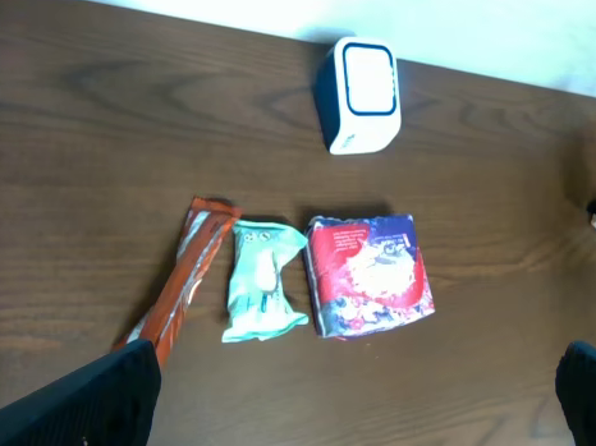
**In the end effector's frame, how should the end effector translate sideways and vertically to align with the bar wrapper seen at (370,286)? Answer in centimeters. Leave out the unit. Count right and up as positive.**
[+1.3, -18.4]

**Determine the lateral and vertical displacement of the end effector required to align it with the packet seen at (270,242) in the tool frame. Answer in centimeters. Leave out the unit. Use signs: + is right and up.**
[-8.8, -13.5]

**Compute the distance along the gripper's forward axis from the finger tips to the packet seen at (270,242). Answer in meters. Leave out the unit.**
0.294

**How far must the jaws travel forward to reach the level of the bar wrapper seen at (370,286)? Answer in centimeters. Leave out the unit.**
28.5

